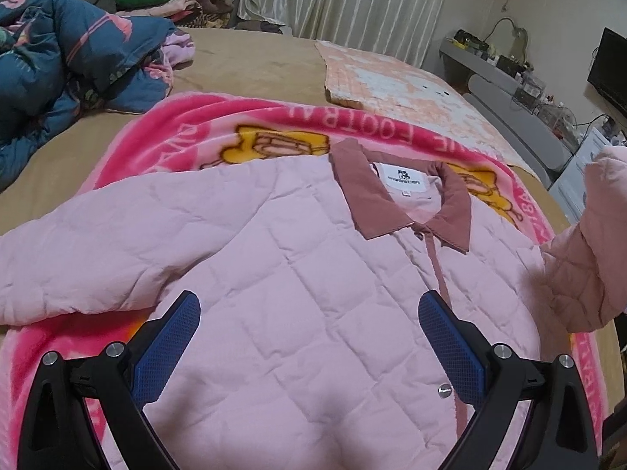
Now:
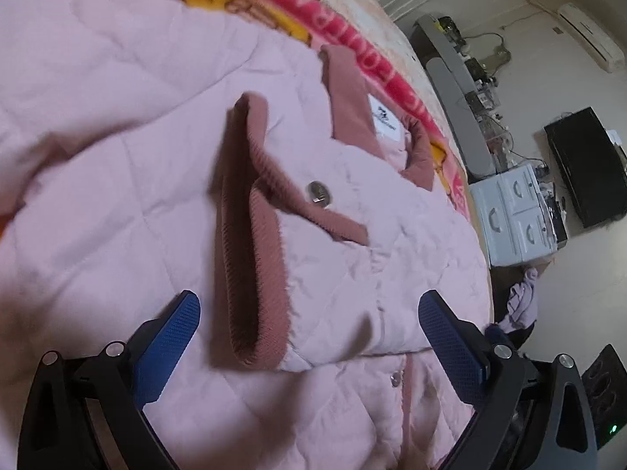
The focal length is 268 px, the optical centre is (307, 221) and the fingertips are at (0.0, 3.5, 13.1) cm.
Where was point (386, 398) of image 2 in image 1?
[428, 407]
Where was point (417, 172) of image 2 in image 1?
[447, 210]
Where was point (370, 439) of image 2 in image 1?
[415, 442]
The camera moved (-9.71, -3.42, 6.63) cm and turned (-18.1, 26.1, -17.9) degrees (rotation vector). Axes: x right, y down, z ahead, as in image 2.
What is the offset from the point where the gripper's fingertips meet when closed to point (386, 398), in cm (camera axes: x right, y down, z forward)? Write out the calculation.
Match in image 1: (428, 407)
Lens distortion: large, but it mostly cancels out here
With the camera's turn undone = (428, 407) rotated by (18.1, -26.1, 17.9) degrees = (254, 301)
Parallax in x = 254 - 386 = -132 px
Pixels from centre = 254 - 307 = -53 px
Depth = (focal length · move right - pixels from centre · move ahead) / parallax = (268 · (-9.71) - (-53) · 6.63) / (-132) = (-2602.28 - (-351.39)) / (-132) = -2250.89 / (-132) = 17.1 cm
Right of the camera ≈ 6.2 cm
Down from the camera ≈ 14.0 cm
Offset = (right, down, depth) - fingertips = (6.2, 14.0, 17.1) - (0.0, 3.5, 13.1) = (6.2, 10.5, 4.0) cm
Between the fingers? no
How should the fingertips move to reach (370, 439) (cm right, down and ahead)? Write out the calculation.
Match in image 1: (415, 442)
Lens distortion: large, but it mostly cancels out here
With the camera's turn undone = (415, 442) rotated by (18.1, -26.1, 17.9) degrees = (235, 324)
Parallax in x = 235 - 370 = -135 px
Pixels from centre = 235 - 307 = -72 px
Depth = (focal length · move right - pixels from centre · move ahead) / parallax = (268 · (-9.71) - (-72) · 6.63) / (-135) = (-2602.28 - (-477.36)) / (-135) = -2124.92 / (-135) = 15.7 cm
Right of the camera ≈ 5.0 cm
Down from the camera ≈ 17.5 cm
Offset = (right, down, depth) - fingertips = (5.0, 17.5, 15.7) - (0.0, 3.5, 13.1) = (5.0, 14.0, 2.6) cm
Between the fingers? no
